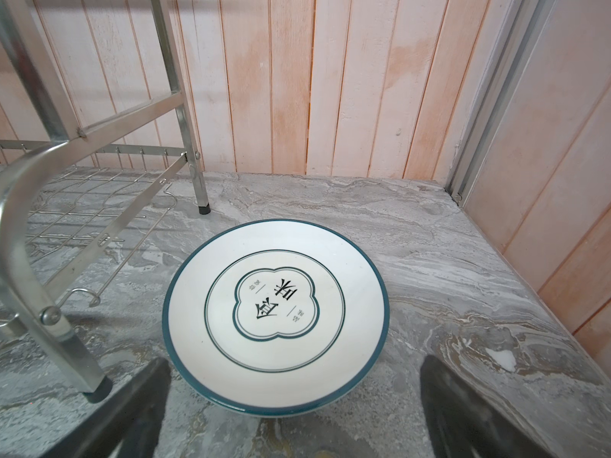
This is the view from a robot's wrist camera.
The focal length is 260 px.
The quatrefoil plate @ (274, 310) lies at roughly 24.2 centimetres from the camera.
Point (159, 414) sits 7.3 centimetres from the camera.
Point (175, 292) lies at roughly 22.7 centimetres from the camera.
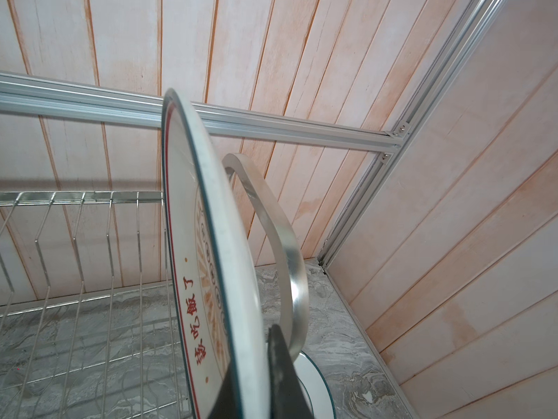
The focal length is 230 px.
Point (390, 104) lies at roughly 50.7 centimetres from the camera.
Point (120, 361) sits 38.9 centimetres from the camera.
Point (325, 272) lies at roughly 74.6 centimetres from the camera.
